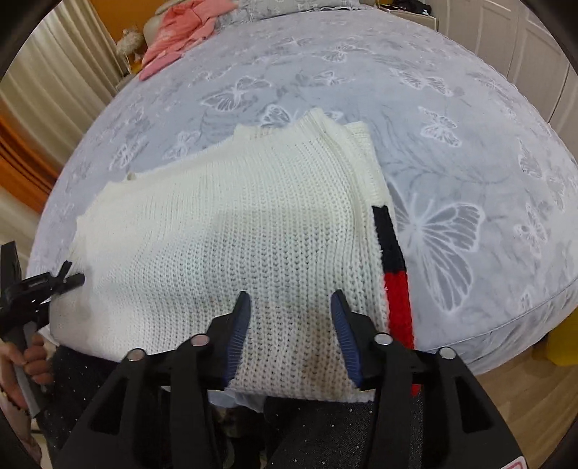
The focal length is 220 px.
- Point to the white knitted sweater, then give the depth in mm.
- x=231, y=231, 165 millimetres
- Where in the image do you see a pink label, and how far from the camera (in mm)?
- not visible
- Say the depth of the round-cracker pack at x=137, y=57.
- round-cracker pack not found
